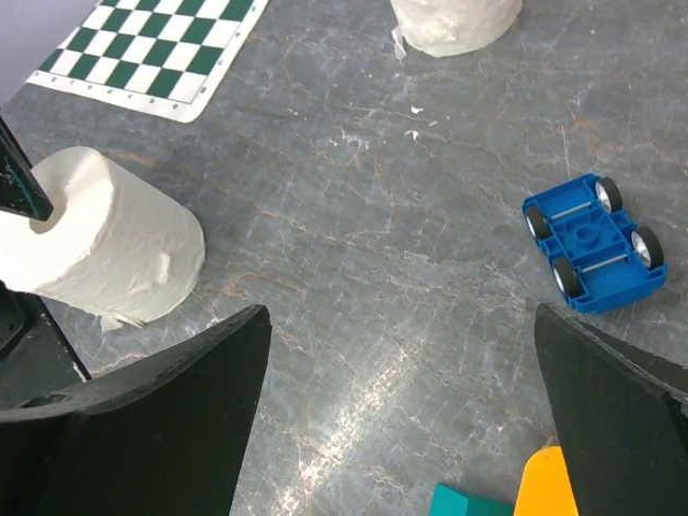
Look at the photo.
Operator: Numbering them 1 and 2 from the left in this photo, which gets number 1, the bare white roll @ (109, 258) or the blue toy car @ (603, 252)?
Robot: the bare white roll
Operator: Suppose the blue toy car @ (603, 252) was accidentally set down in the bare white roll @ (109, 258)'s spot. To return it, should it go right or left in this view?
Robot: right
